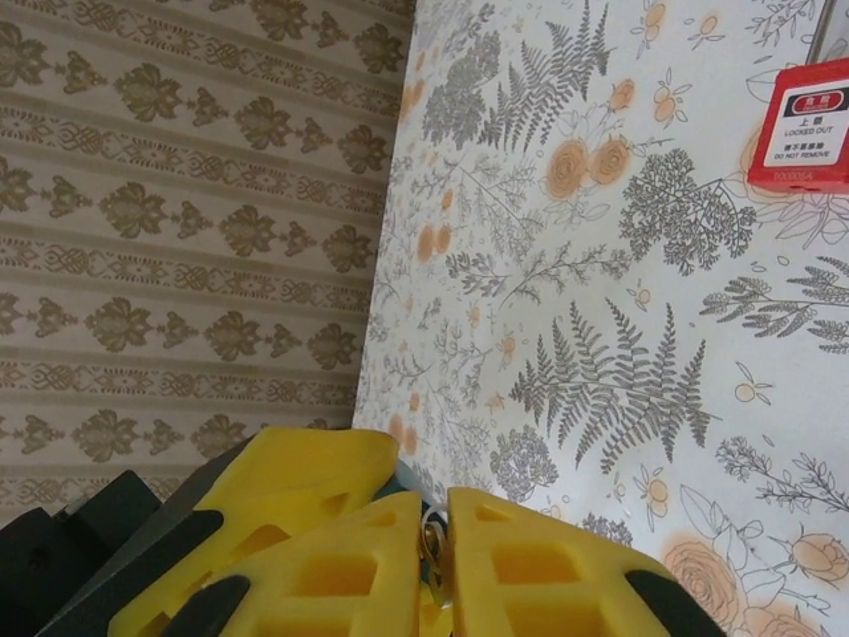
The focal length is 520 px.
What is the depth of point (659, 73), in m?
0.285
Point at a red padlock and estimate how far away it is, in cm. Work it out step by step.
Position in the image: (804, 122)
Edges: (798, 67), (798, 191)
Size in the image = 191 - 67 = 124 px
Real size ≈ 4.8 cm
Distance from the camera = focal length × real size / size in the image = 520 × 4.8 / 124 = 20.1 cm
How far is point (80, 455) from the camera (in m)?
0.632
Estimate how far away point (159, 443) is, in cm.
66.9
